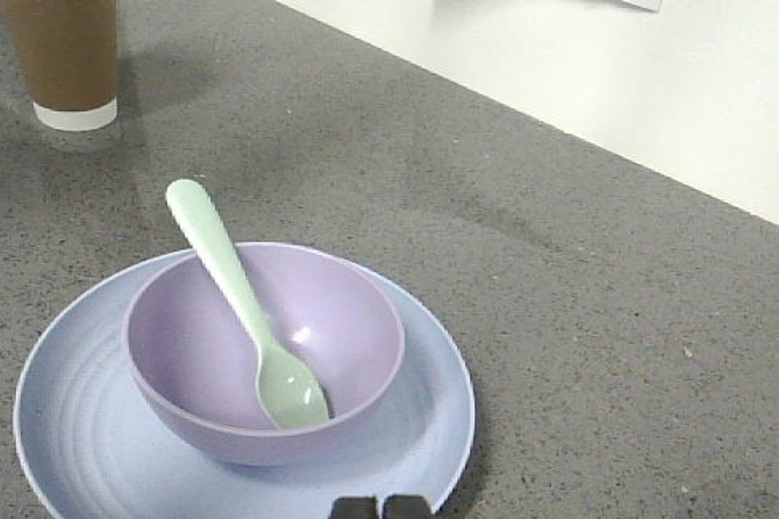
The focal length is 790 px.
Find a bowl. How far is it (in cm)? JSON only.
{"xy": [190, 351], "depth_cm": 41.4}
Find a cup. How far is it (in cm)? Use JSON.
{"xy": [62, 39], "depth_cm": 52.2}
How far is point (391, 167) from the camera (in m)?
0.59
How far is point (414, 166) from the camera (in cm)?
60.1
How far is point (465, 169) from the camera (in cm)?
60.8
